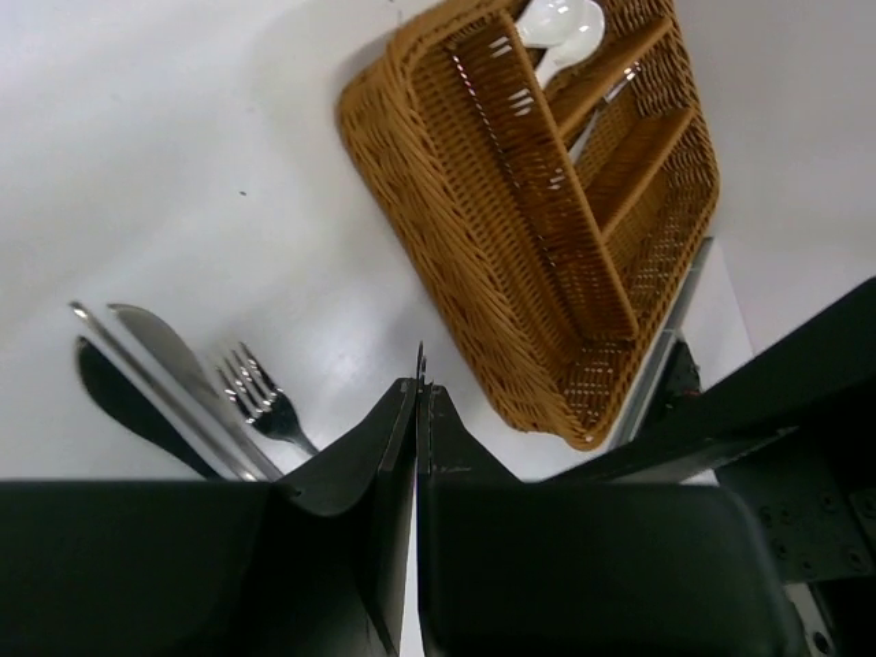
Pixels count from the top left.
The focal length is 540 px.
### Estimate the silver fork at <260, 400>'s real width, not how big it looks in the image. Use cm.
2.2 cm

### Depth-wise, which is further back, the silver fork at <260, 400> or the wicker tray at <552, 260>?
the wicker tray

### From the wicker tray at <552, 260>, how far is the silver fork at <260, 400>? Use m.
0.256 m

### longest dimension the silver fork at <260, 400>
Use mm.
60 mm

